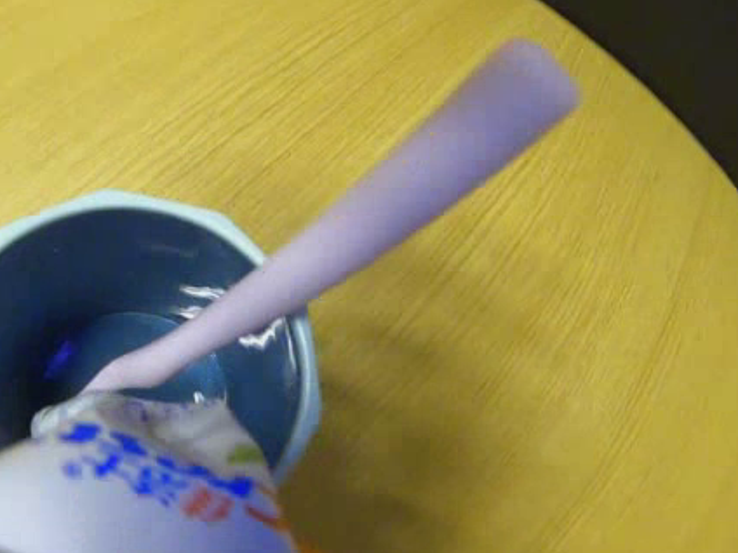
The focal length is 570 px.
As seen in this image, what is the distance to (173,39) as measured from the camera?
0.289 metres

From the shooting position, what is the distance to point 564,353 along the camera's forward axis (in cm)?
30.5

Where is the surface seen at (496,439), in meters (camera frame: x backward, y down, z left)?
(-0.270, 0.088, -0.071)

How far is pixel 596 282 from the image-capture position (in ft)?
1.098

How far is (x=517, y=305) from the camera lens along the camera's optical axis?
30.3cm

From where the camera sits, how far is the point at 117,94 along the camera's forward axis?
0.859 feet

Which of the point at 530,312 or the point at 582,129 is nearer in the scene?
the point at 530,312

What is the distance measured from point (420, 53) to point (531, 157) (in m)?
0.105

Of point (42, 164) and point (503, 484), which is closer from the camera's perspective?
point (42, 164)

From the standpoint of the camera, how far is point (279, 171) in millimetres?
278

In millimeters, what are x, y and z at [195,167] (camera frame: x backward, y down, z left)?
(-262, -62, 83)

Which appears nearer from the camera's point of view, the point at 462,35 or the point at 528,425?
the point at 528,425

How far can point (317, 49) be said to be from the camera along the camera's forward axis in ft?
1.057

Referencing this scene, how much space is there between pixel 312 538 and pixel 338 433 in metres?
0.054

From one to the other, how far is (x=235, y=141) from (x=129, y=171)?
2.31 inches

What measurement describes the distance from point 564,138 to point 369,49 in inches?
6.02

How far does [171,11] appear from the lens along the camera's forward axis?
0.297 metres
